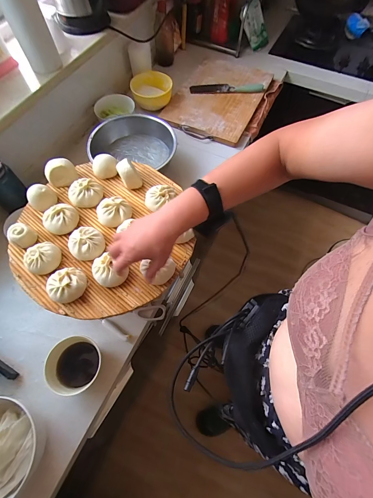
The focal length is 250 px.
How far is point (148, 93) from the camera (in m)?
0.87
